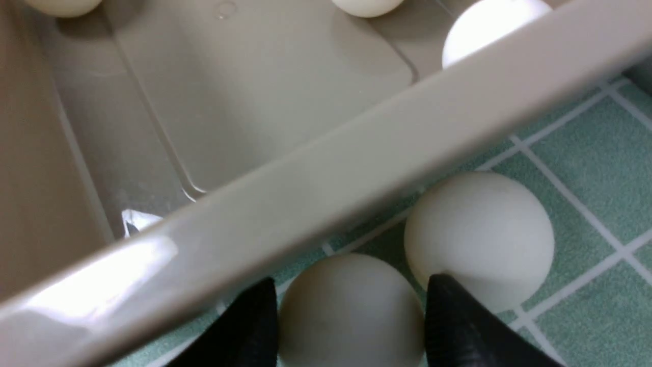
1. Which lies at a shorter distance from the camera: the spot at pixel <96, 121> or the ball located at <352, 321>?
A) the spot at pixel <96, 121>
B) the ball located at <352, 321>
B) the ball located at <352, 321>
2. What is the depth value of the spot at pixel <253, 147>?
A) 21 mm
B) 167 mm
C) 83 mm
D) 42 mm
B) 167 mm
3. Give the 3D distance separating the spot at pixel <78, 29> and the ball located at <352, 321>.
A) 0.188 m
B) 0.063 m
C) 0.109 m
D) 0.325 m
A) 0.188 m
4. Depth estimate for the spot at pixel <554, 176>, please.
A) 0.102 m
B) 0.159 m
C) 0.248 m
B) 0.159 m
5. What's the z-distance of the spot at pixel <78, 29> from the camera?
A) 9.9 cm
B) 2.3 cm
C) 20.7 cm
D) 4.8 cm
C) 20.7 cm
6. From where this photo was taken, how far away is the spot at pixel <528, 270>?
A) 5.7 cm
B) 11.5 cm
B) 11.5 cm
